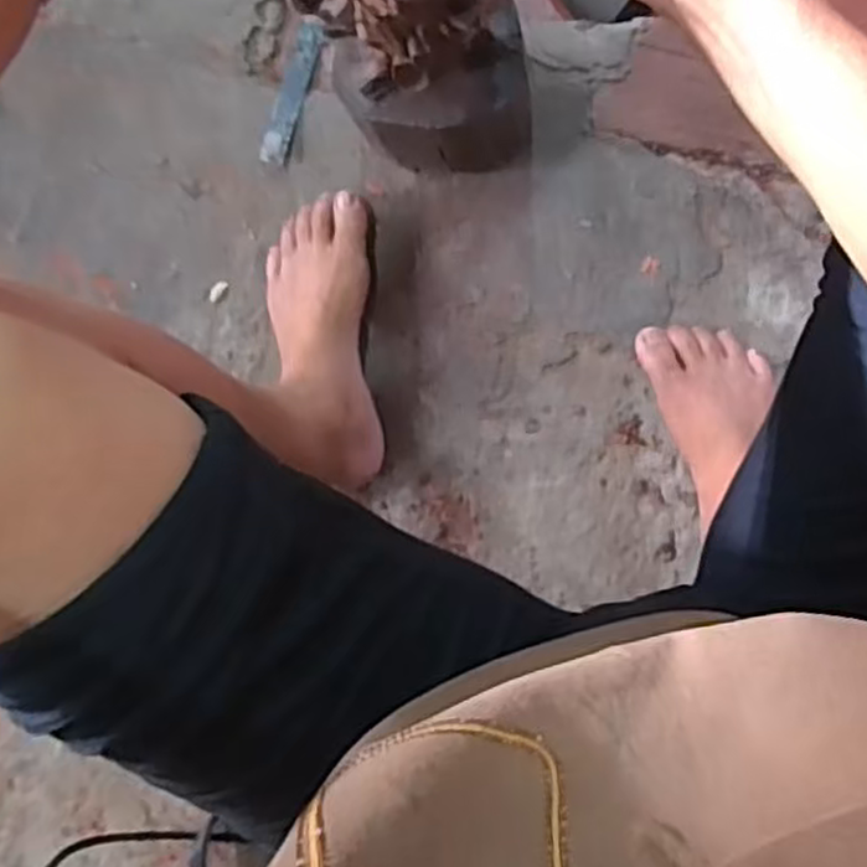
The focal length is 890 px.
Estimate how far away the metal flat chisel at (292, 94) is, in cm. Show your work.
Opposite edges: (315, 22), (269, 165)
True span ≈ 11.8 cm
Span in the image = √((315 - 269)² + (165 - 22)²) = 150 px
Distance = focal length · true span / span in the image = 890 · 11.8 / 150 = 70.0 cm
